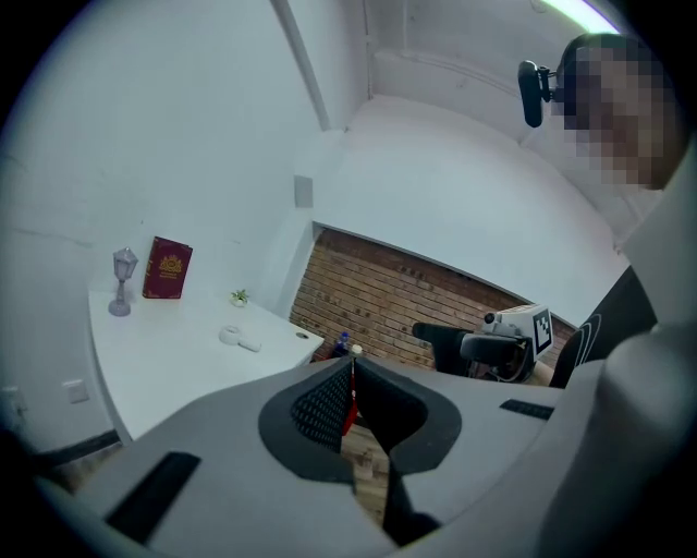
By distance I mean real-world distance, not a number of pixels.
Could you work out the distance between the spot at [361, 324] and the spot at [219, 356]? 93.9 centimeters
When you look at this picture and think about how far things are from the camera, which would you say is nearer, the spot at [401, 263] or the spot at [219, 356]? the spot at [219, 356]
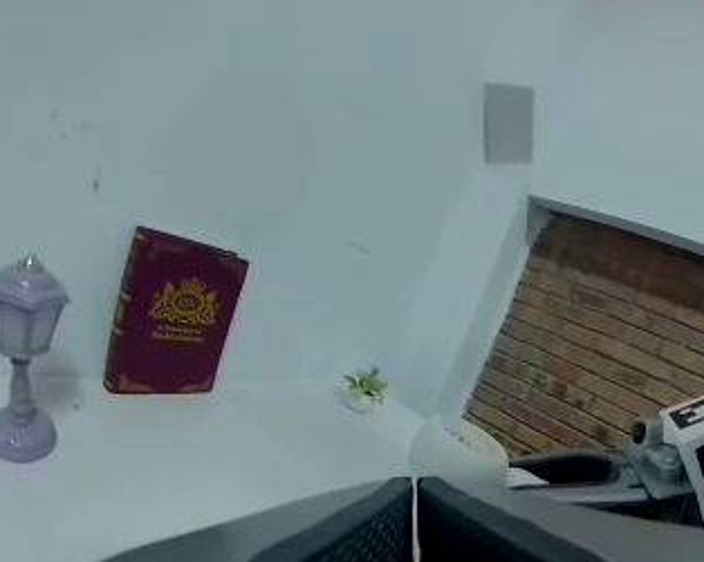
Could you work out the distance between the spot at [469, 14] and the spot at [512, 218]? 55.3 centimeters
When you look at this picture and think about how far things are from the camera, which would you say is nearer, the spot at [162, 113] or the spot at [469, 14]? the spot at [162, 113]
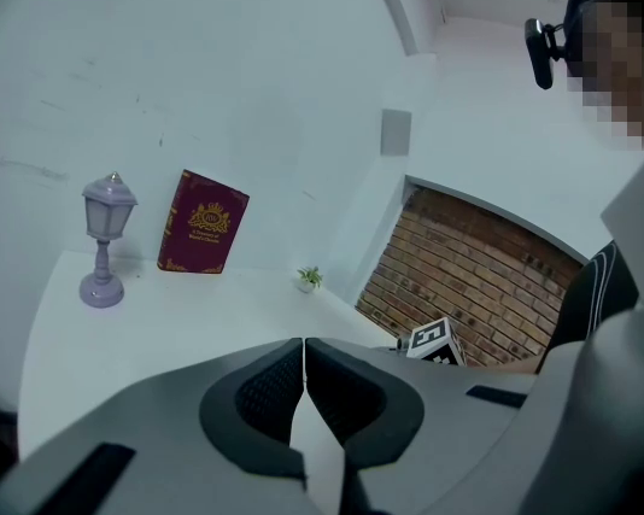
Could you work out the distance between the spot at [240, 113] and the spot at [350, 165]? 50.9 centimeters
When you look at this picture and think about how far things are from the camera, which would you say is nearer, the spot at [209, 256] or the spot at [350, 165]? the spot at [209, 256]
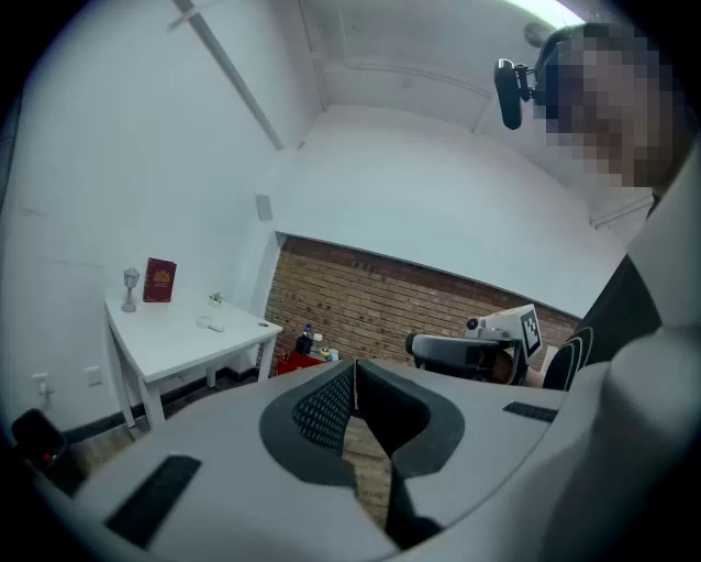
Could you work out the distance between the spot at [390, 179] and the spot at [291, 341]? 162.6 centimeters
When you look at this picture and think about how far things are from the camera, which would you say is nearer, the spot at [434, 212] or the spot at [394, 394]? the spot at [394, 394]
